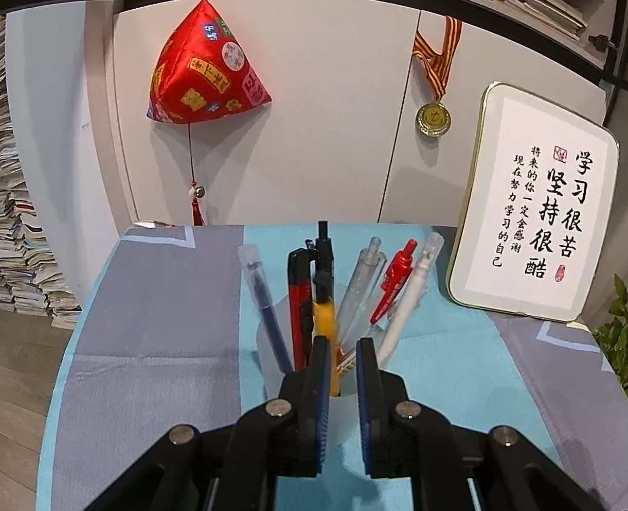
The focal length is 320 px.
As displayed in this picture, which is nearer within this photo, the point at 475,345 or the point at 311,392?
the point at 311,392

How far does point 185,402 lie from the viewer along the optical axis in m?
0.211

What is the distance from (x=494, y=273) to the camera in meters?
0.290

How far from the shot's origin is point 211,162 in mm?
548

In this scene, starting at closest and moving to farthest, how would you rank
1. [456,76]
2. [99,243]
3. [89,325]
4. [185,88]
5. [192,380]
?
[192,380] → [89,325] → [185,88] → [456,76] → [99,243]

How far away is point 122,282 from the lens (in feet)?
0.985

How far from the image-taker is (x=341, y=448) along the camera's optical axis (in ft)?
0.636

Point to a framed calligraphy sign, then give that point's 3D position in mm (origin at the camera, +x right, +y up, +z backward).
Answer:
[536,209], at (229, 50, -266)

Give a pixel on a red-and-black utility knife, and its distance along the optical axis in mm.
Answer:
[297, 302], 174 mm

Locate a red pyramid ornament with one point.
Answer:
(207, 70)

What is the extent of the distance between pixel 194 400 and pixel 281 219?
0.464 m

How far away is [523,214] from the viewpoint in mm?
271

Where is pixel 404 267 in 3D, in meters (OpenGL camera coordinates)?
(0.044, -0.005, -0.149)

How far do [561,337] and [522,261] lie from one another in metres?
0.108

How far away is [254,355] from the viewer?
0.252 meters

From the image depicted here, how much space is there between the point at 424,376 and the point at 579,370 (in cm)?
19.5

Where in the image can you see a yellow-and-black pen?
(324, 292)

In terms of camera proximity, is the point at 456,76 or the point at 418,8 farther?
the point at 456,76

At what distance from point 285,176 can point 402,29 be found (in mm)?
341

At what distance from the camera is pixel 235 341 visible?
0.261m

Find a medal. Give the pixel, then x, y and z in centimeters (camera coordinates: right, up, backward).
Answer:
(432, 119), at (20.6, 24.6, -49.9)

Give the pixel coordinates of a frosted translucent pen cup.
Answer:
[345, 420]

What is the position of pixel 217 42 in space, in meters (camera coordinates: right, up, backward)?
(-0.138, 0.287, -0.343)
